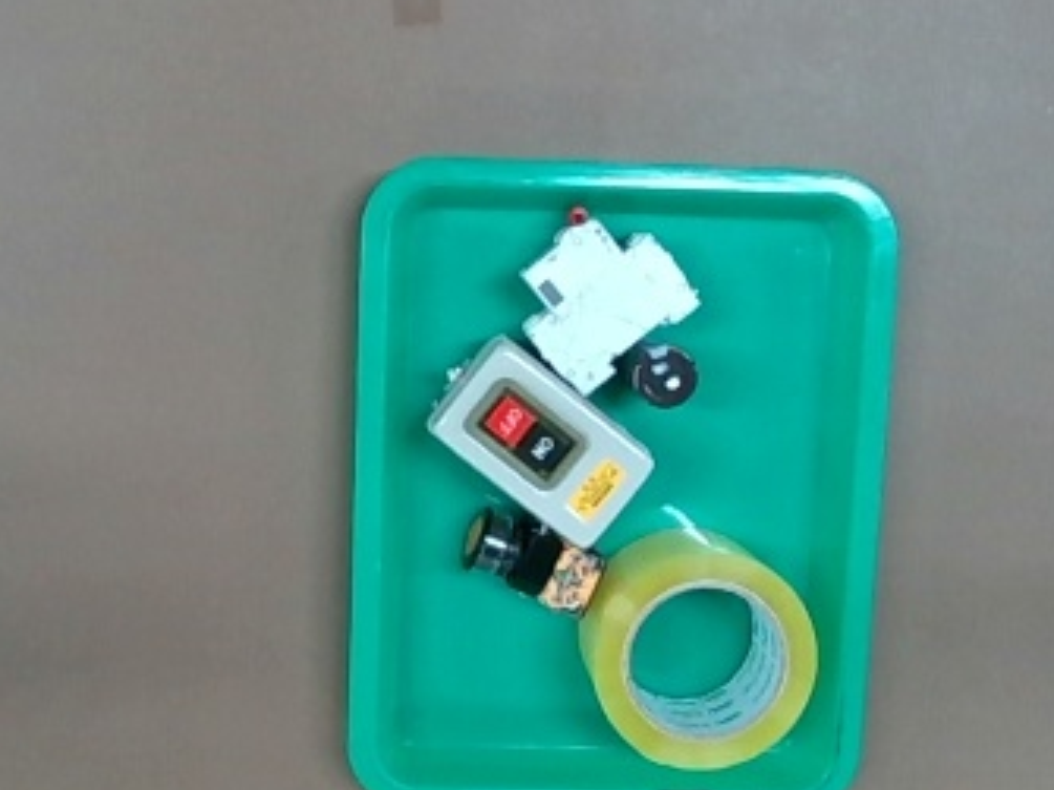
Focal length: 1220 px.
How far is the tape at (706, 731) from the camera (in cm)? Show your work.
Real size ≈ 11.7 cm
Edges: (593, 602), (804, 707)
Size in pixels = √((804 - 593)² + (707 - 602)²) = 236 px
Distance = focal length × real size / size in pixels = 1220 × 11.7 / 236 = 60.5 cm
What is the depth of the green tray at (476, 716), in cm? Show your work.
Real size ≈ 26.2 cm
Edges: (357, 482), (879, 497)
Size in pixels = √((879 - 357)² + (497 - 482)²) = 522 px
Distance = focal length × real size / size in pixels = 1220 × 26.2 / 522 = 61.2 cm
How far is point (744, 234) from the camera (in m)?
0.618
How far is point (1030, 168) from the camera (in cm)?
61.8
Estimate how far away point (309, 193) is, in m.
0.618
